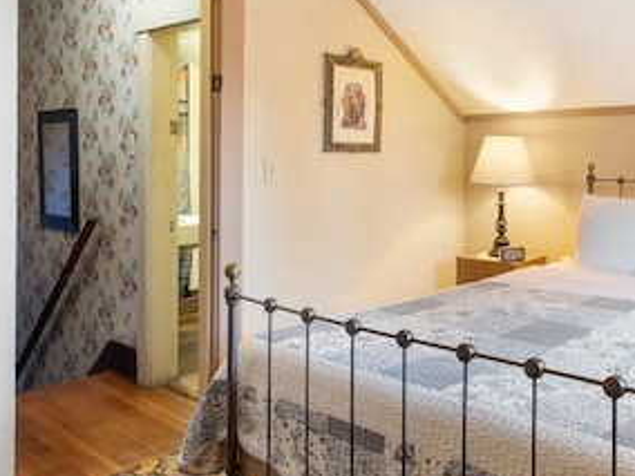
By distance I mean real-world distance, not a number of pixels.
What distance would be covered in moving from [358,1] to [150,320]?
2.02 metres

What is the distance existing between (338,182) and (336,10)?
89 cm

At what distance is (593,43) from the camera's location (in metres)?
3.02

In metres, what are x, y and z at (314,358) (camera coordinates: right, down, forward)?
(0.01, 0.32, 1.91)

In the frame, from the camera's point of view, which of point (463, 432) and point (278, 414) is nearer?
point (463, 432)

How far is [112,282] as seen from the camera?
420 cm

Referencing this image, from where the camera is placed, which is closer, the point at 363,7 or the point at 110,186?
the point at 363,7

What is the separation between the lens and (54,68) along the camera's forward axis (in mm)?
4678

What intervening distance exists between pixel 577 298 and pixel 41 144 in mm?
3724

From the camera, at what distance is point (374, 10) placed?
11.7ft

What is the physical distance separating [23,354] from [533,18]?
387 cm

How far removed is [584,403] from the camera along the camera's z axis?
1.45 meters

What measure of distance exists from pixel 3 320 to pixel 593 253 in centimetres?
234

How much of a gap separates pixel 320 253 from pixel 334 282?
7.4 inches

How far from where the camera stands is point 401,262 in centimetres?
392

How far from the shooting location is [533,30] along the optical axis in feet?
10.3

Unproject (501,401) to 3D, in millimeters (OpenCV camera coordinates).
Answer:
(419, 367, 1500)

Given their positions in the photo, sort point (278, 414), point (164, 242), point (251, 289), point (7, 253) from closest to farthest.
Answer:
point (278, 414)
point (7, 253)
point (251, 289)
point (164, 242)

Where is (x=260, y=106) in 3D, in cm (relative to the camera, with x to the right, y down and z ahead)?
(-24, -61, 314)

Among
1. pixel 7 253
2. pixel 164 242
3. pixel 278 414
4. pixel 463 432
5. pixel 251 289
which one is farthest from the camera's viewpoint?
pixel 164 242

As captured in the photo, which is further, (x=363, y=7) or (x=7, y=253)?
(x=363, y=7)

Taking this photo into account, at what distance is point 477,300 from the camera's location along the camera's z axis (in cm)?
255

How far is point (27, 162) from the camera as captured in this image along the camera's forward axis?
5.03 m
